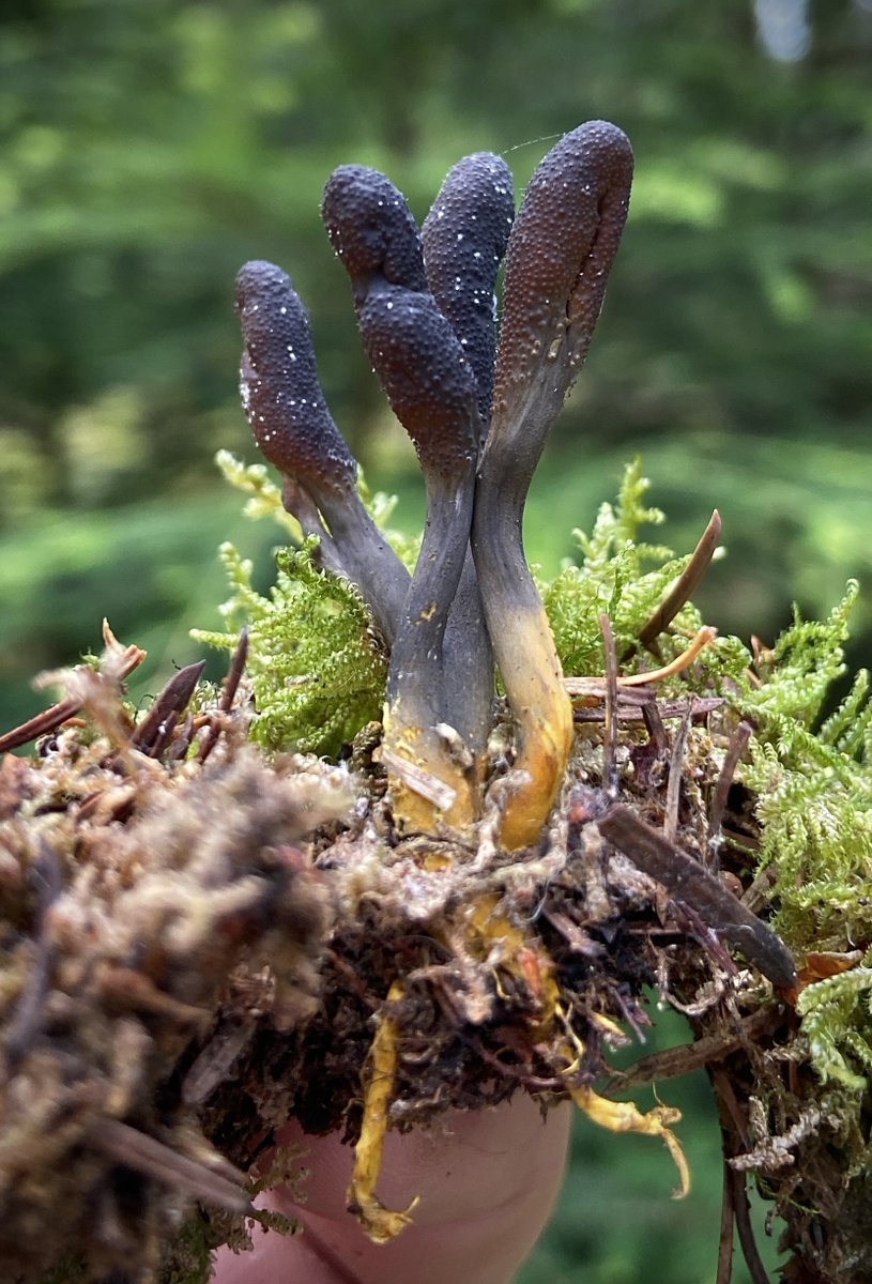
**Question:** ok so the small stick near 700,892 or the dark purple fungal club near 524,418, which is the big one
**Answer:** The dark purple fungal club.

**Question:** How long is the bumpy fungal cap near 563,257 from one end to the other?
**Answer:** Around 2.0 cm.

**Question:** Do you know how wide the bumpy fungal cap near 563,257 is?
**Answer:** Around 0.7 cm.

